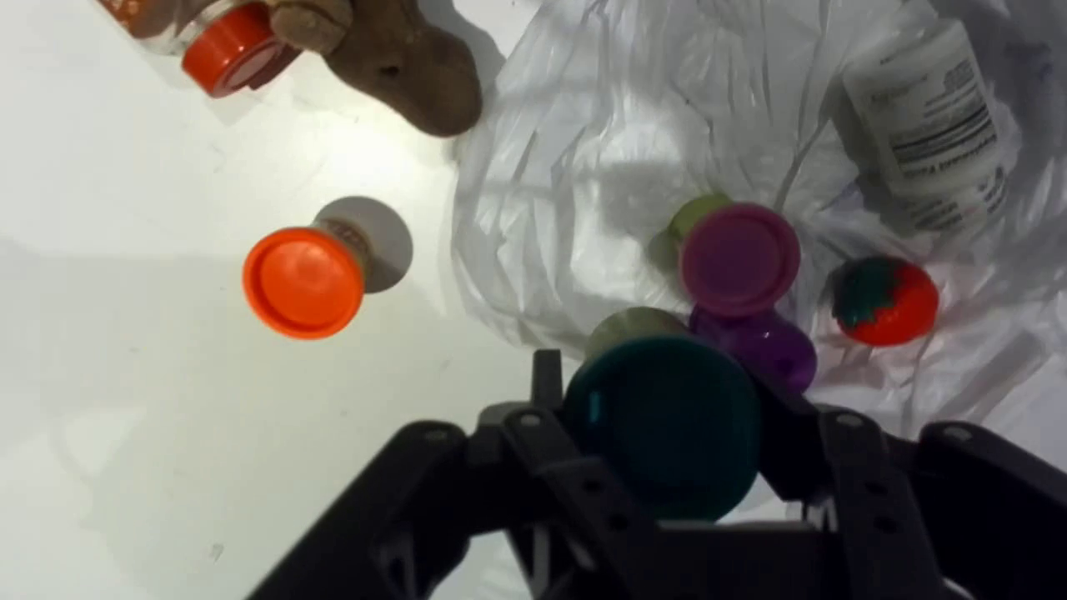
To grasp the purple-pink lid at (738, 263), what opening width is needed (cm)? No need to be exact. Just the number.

5

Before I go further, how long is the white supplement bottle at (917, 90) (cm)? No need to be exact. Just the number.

9

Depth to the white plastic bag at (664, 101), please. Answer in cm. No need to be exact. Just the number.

28

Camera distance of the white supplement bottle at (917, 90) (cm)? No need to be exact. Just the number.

24

